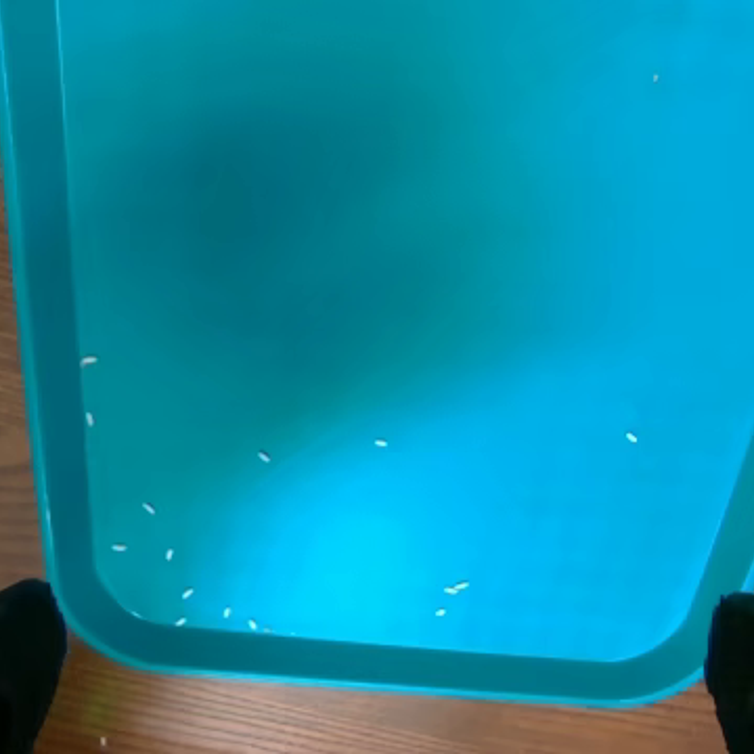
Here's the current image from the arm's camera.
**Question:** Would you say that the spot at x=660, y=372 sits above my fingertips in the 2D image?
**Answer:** Yes.

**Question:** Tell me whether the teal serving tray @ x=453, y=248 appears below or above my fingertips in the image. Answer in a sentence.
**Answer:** In the image, the teal serving tray @ x=453, y=248 is above the fingertips.

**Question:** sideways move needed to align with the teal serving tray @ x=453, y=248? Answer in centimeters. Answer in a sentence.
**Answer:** That's 2.4 centimetres to the right.

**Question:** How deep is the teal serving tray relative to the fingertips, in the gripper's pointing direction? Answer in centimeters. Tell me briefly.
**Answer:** 17.2 centimetres.

